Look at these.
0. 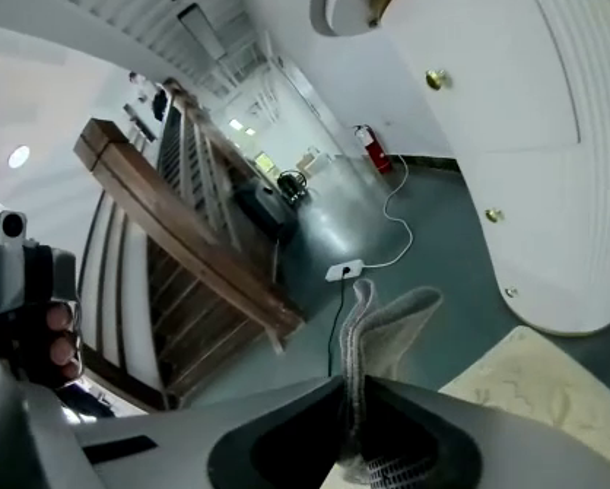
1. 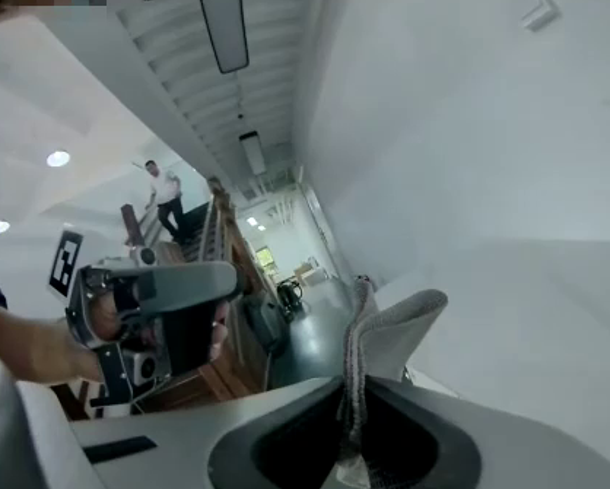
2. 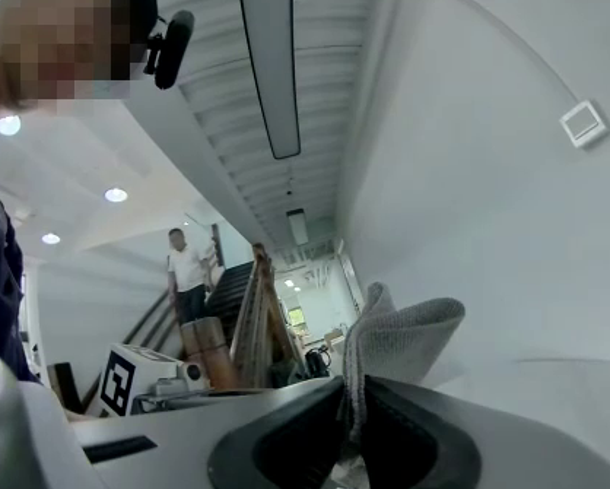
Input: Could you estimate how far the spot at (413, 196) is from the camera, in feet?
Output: 3.4 ft
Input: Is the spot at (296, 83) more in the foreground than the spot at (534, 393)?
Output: No
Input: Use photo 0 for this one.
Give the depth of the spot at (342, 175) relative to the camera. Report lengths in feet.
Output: 8.5 ft
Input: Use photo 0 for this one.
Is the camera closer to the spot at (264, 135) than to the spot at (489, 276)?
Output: No
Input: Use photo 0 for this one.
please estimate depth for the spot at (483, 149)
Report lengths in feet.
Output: 0.7 ft
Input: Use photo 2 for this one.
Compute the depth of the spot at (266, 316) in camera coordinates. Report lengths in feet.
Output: 8.9 ft
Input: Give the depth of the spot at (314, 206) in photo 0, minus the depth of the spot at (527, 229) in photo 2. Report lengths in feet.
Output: 6.6 ft
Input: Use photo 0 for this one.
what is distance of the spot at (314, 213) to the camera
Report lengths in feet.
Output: 7.3 ft
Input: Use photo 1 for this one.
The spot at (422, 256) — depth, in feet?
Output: 3.7 ft
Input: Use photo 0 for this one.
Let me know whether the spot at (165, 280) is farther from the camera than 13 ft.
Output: No
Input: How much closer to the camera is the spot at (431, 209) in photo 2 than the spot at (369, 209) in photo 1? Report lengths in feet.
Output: 2.1 ft
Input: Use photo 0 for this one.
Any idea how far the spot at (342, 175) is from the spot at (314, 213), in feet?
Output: 2.4 ft
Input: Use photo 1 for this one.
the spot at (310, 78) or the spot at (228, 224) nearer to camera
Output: The spot at (310, 78)
